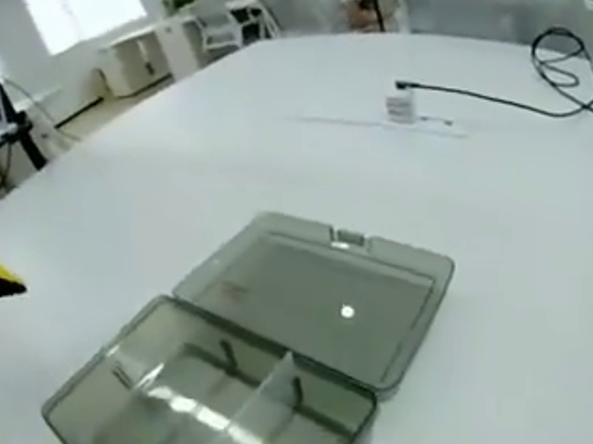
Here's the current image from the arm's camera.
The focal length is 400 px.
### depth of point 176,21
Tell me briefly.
Close to 3.472 m.

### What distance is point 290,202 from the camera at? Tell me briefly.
The depth is 0.405 m.

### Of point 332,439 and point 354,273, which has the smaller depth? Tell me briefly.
It's point 332,439.

